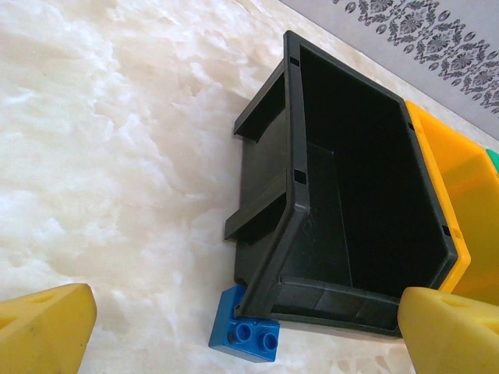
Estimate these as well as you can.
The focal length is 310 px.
With 9 cm more along my pointing direction, would I still be short of the small blue brick near (245,335)?
A: Yes B: No
B
Need to align with the small blue brick near (245,335): what's my horizontal and vertical correction?
A: 0.0 cm left; 6.5 cm down B: 0.0 cm left; 6.5 cm up
A
